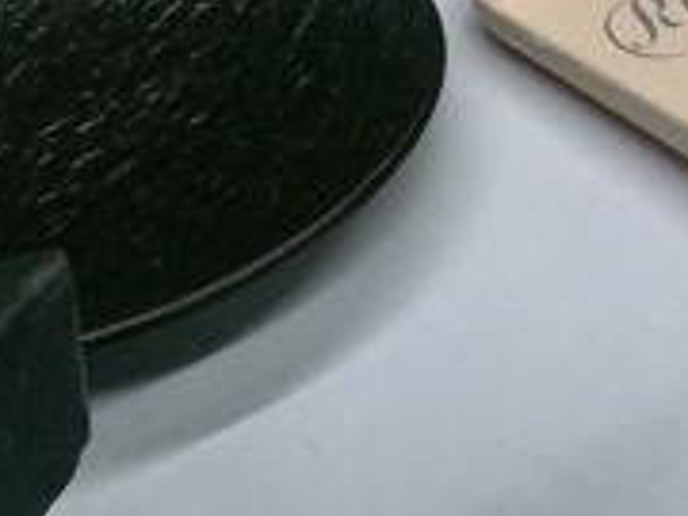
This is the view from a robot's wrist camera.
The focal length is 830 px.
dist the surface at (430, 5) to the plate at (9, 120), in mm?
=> Around 115 mm
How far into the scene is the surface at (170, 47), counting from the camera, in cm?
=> Around 23.5 cm
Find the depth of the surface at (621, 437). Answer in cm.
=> Around 14.9 cm
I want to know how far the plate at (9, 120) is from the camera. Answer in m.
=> Around 0.217 m
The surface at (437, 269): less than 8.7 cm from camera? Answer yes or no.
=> No
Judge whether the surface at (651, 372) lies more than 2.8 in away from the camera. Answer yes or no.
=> Yes
